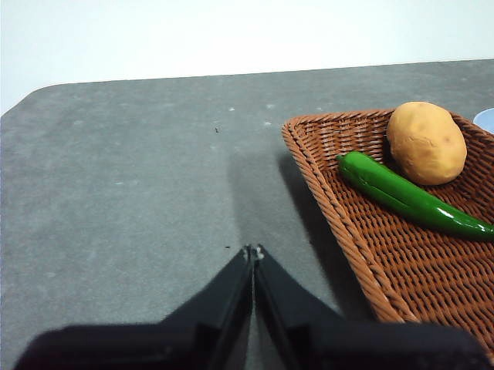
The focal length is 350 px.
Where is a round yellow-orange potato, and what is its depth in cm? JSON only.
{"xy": [426, 142], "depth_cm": 33.1}
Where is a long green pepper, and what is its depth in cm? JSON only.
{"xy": [405, 196], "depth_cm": 30.4}
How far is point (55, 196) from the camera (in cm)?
37.6
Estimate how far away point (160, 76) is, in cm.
72.8
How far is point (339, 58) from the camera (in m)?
0.757
